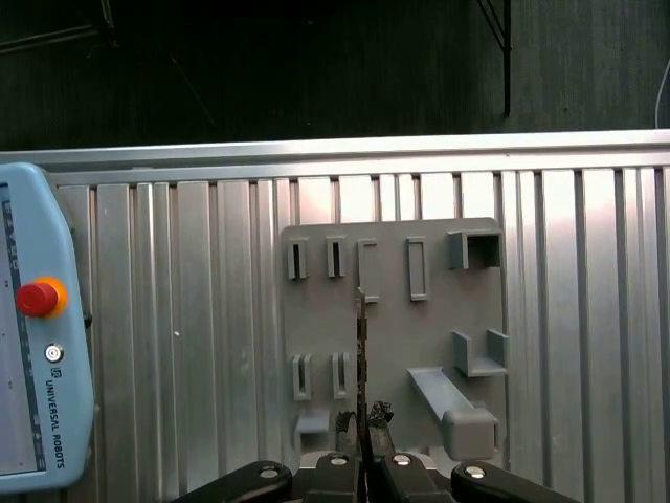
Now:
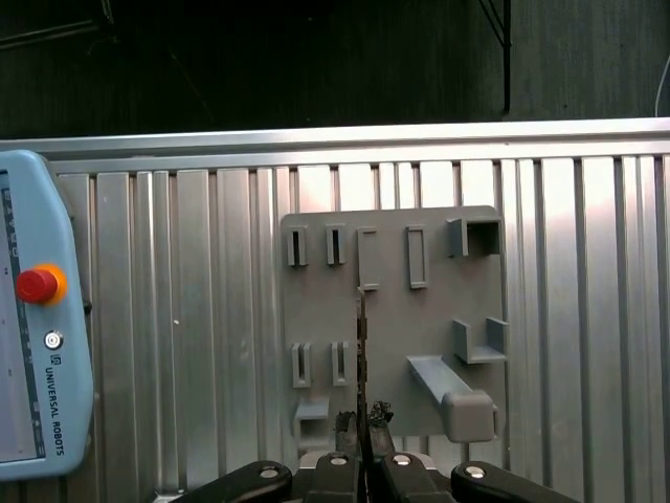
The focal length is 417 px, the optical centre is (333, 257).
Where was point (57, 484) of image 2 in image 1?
[57, 496]
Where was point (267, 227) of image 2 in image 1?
[267, 239]
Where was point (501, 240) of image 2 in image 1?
[502, 253]
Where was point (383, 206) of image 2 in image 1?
[384, 218]
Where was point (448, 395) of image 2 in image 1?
[449, 413]
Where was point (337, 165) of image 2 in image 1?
[337, 176]
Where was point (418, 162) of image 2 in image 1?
[418, 174]
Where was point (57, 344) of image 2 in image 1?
[57, 357]
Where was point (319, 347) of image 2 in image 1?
[320, 359]
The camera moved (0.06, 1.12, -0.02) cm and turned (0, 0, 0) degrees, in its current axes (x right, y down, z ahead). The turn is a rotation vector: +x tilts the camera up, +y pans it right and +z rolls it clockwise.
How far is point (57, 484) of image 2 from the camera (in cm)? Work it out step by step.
Match in image 1: (57, 496)
Lens distortion: small
Corrected for the turn = (57, 496) rotated by (0, 0, 0) degrees = (57, 496)
Parallax in y = 496 - 484 = 12 px
Pixels from centre = 496 - 257 = 239 px
Depth = (focal length · move down - pixels from centre · move ahead) / parallax = (417 · 1.12 - 239 · (-0.02)) / 12 = (467.04 - (-4.78)) / 12 = 471.82 / 12 = 39.3 cm
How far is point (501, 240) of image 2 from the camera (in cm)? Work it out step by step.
Match in image 1: (502, 253)
Lens distortion: small
Corrected for the turn = (502, 253) rotated by (0, 0, 0) degrees = (502, 253)
Parallax in y = 253 - 240 = 13 px
Pixels from centre = 253 - 257 = -4 px
Depth = (focal length · move down - pixels from centre · move ahead) / parallax = (417 · 1.12 - (-4) · (-0.02)) / 13 = (467.04 - 0.08) / 13 = 466.96 / 13 = 35.9 cm
